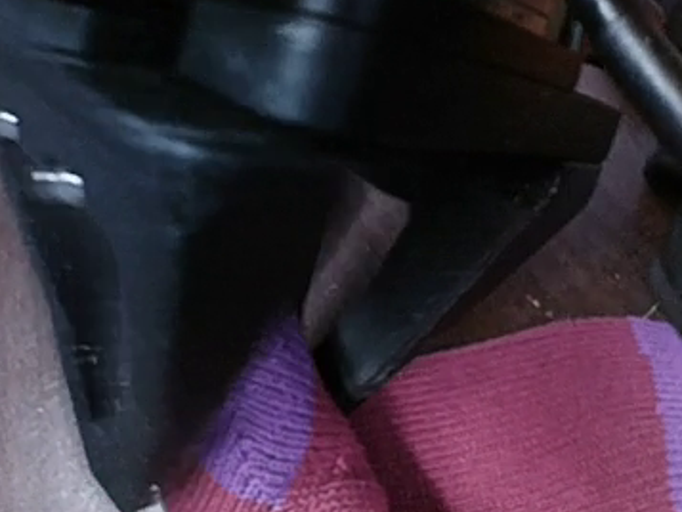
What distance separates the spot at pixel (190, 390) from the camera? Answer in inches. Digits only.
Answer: 2.8
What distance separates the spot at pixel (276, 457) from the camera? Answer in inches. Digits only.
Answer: 3.7
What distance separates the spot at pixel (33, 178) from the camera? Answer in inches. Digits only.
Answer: 3.2
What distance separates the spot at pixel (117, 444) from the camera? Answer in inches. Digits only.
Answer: 3.5
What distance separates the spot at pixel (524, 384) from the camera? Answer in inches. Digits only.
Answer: 4.7
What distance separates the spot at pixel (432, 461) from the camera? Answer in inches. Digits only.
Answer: 4.5
